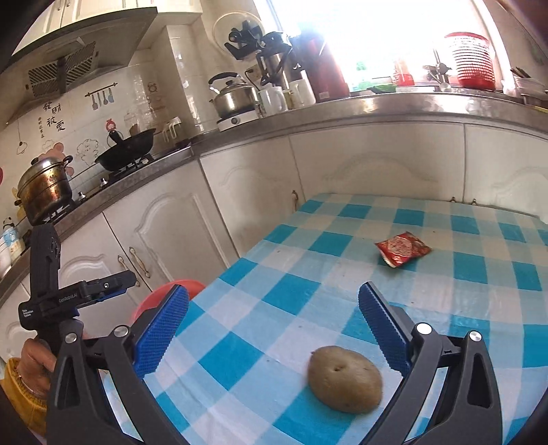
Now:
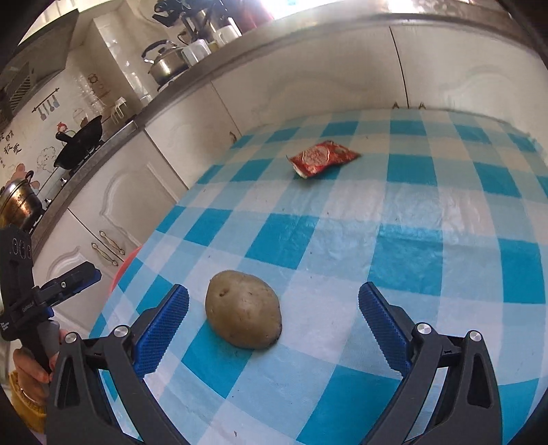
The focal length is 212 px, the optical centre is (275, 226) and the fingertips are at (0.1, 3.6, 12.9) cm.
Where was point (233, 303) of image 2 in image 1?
[353, 378]
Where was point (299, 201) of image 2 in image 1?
[387, 287]
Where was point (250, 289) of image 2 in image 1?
[365, 365]
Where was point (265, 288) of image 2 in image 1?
[372, 364]
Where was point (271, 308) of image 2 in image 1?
[379, 381]
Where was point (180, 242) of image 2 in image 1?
[257, 303]
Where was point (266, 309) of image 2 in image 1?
[377, 382]
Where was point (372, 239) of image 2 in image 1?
[446, 328]
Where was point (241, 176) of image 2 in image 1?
[321, 247]
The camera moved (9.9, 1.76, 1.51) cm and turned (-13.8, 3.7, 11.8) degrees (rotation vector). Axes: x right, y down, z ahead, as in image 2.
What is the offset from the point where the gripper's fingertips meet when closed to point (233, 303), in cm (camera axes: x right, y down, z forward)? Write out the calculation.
Match in image 1: (353, 378)
Lens distortion: too large to triangulate
Estimated depth ≈ 13.6 cm
Right of the camera ≈ -2.8 cm
Down from the camera ≈ 5.2 cm
Offset = (right, down, depth) - fingertips = (-2.8, 5.2, 13.6) - (0.1, 3.6, 12.9) = (-2.9, 1.6, 0.7) cm
Between the fingers? maybe
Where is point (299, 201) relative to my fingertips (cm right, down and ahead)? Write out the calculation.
Match in image 1: (387, 287)
Lens distortion: too large to triangulate
Estimated depth ≈ 21.9 cm
Right of the camera = (x - centre x) * depth / focal length = (299 - 275) * 21.9 / 212 = 2.5 cm
Down from the camera = (y - centre y) * depth / focal length = (201 - 226) * 21.9 / 212 = -2.6 cm
Offset = (right, down, depth) - fingertips = (2.5, -2.6, 21.9) - (0.1, 3.6, 12.9) = (2.4, -6.2, 9.0) cm
Between the fingers? no
